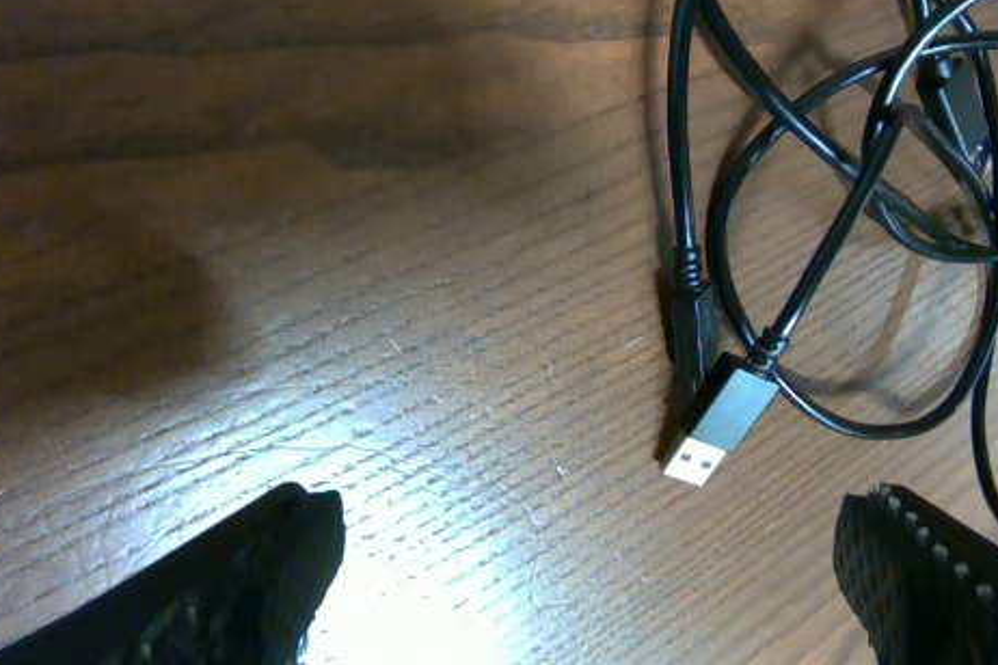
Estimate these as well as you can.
Q1. Is the plug @ (726, 406) on the gripper's line, within 2 cm? Yes or no?
A1. No

Q2. how far in front of the tool tip is the plug @ (726, 406), along the approach
A2. 6.5 cm

